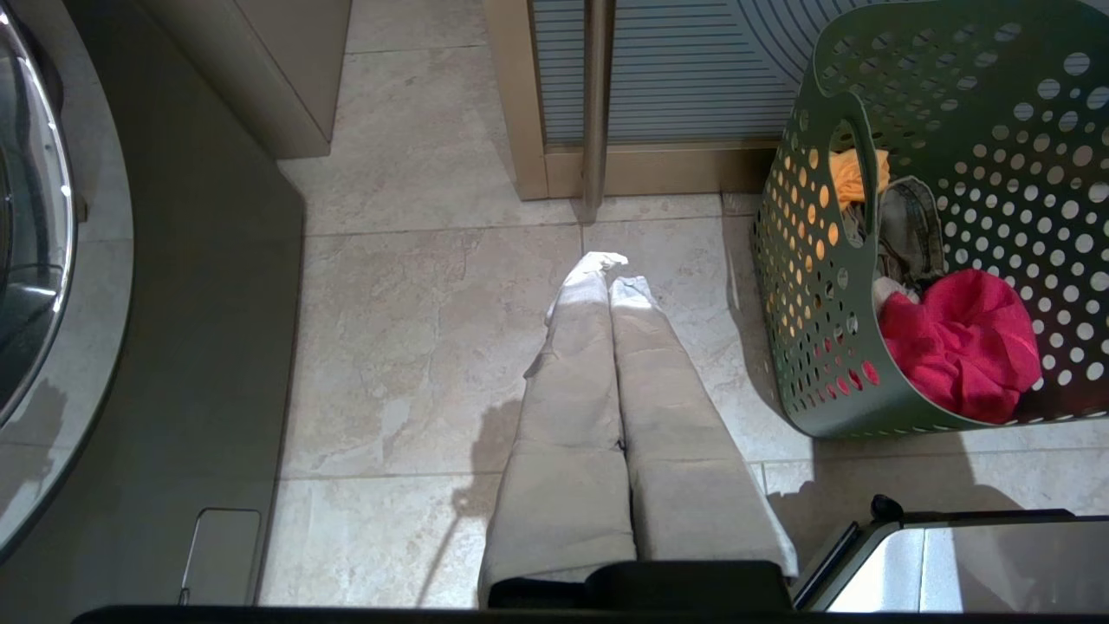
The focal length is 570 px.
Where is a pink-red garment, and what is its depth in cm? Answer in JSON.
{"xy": [960, 339], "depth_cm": 56.7}
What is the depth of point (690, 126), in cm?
68.8
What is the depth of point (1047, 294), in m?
0.545
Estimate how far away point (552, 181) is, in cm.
75.6
